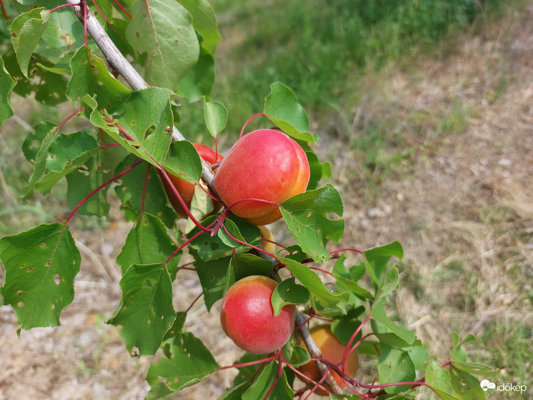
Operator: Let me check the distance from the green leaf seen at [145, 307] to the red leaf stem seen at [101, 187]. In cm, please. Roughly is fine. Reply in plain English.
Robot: The direct distance between the green leaf seen at [145, 307] and the red leaf stem seen at [101, 187] works out to 7cm.
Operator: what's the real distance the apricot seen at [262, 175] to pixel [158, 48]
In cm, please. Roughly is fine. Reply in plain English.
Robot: Going straight from the apricot seen at [262, 175] to pixel [158, 48] covers 10cm.
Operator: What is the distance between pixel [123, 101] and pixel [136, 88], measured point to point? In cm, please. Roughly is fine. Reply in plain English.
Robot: Pixel [123, 101] and pixel [136, 88] sit about 1cm from each other.
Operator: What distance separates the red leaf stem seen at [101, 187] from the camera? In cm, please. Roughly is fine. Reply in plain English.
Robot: The z-distance from the camera to the red leaf stem seen at [101, 187] is 28cm.
